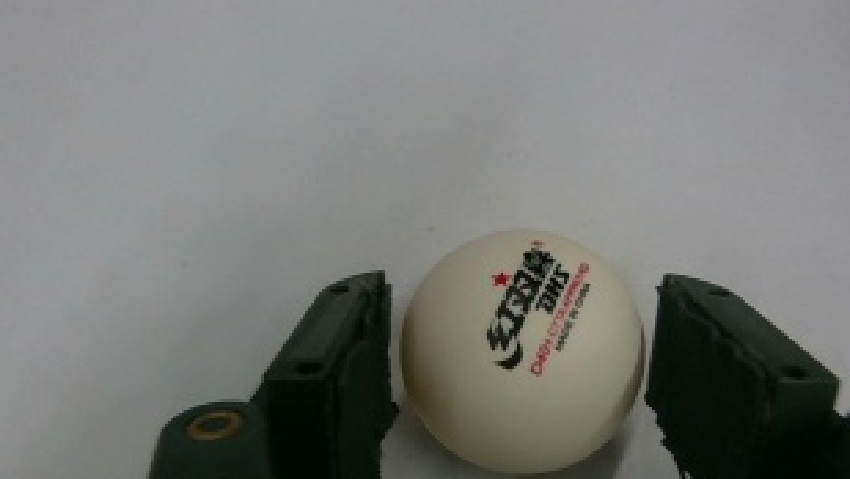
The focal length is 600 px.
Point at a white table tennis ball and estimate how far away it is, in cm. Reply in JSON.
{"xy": [521, 345], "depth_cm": 7.6}
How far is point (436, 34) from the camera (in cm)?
14.6
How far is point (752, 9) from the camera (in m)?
0.15
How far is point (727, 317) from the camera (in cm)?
8.1
